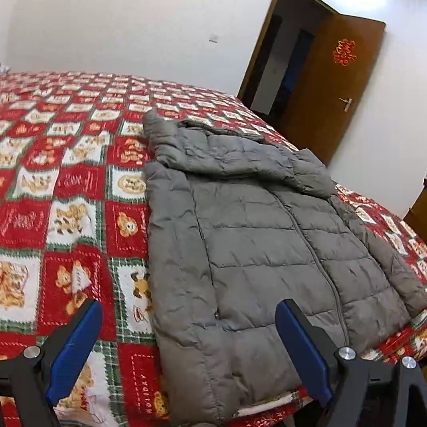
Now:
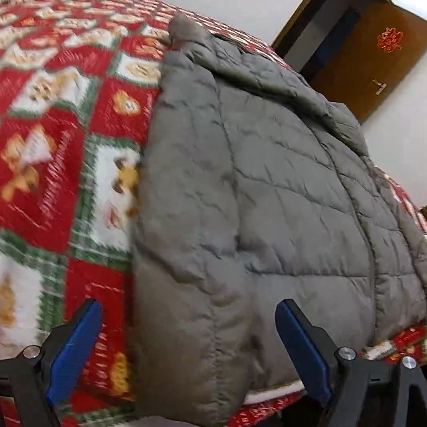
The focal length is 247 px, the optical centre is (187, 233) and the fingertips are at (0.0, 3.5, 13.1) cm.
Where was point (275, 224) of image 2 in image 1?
[243, 296]
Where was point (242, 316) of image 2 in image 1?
[222, 360]
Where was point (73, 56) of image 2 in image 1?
[74, 180]
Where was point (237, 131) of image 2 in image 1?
[210, 227]
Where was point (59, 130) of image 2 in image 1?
[90, 261]
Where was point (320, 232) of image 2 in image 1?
[282, 290]
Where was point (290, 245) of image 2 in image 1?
[256, 307]
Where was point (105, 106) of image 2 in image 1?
[113, 232]
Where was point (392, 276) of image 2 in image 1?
[363, 299]
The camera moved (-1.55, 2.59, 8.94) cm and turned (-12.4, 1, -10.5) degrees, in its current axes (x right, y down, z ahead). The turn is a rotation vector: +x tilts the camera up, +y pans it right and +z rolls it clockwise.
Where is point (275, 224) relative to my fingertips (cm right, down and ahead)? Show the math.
Match in image 1: (243, 296)
Lens distortion: small
Corrected for the turn = (243, 296) rotated by (12.4, -1, 10.5) degrees = (230, 250)
Shift in x = 230 − 275 = -45 px
Pixels from centre = 230 − 187 = 43 px
Depth = (focal length × move right − pixels from centre × move ahead) ÷ shift = (247 × (-1.55) − 43 × 8.94) ÷ (-45) = (-382.85 − 384.42) ÷ (-45) = -767.27 ÷ (-45) = 17.1 cm
Right of the camera ≈ 6.3 cm
Down from the camera ≈ -0.6 cm
From the fingertips = (right, down, depth) − fingertips = (6.3, -0.6, 17.1) − (0.0, 3.5, 13.1) = (6.3, -4.1, 4.0) cm
Would closing now pinch that exact spot? no
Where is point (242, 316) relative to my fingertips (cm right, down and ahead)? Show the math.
Match in image 1: (222, 360)
Lens distortion: large, but it mostly cancels out here
Corrected for the turn = (222, 360) rotated by (12.4, -1, 10.5) degrees = (198, 302)
Shift in x = 198 − 242 = -44 px
Pixels from centre = 198 − 187 = 11 px
Depth = (focal length × move right − pixels from centre × move ahead) ÷ shift = (247 × (-1.55) − 11 × 8.94) ÷ (-44) = (-382.85 − 98.34) ÷ (-44) = -481.19 ÷ (-44) = 10.9 cm
Right of the camera ≈ 2.6 cm
Down from the camera ≈ 3.9 cm
From the fingertips = (right, down, depth) − fingertips = (2.6, 3.9, 10.9) − (0.0, 3.5, 13.1) = (2.6, 0.4, -2.2) cm
Would closing now pinch that exact spot? maybe
